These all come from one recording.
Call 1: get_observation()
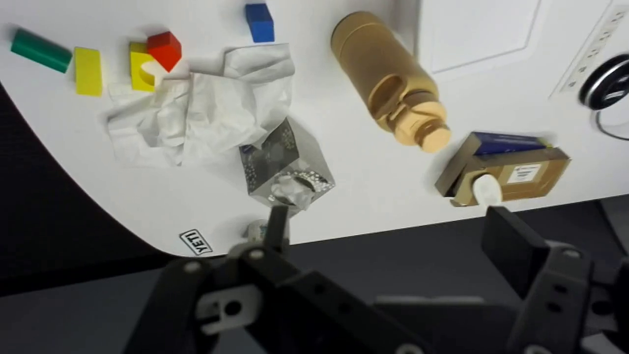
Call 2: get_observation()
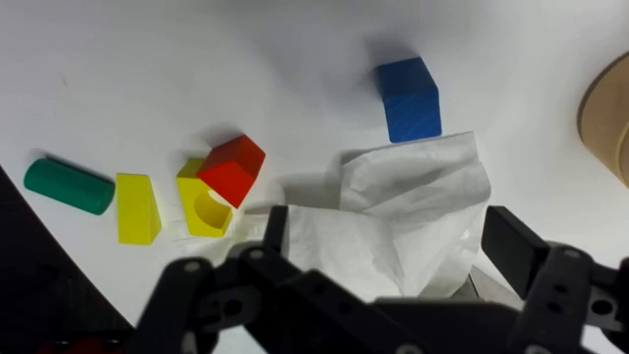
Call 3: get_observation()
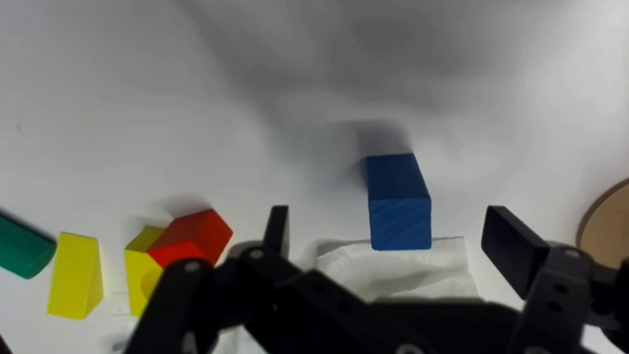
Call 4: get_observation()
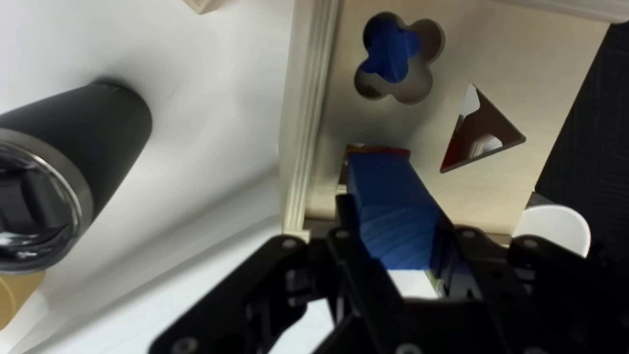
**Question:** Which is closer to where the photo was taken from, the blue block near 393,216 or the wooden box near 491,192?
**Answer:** The blue block

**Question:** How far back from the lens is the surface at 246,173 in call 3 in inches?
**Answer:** 9.2 in

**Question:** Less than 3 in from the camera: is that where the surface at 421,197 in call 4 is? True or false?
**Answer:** False

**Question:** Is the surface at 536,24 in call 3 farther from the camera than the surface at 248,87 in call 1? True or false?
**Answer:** False

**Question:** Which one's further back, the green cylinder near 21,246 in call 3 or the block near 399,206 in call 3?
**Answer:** The green cylinder

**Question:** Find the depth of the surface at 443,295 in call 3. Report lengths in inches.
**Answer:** 9.4 in

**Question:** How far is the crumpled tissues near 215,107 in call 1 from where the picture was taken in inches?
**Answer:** 21.5 in

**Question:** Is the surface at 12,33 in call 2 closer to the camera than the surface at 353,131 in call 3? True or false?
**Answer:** False

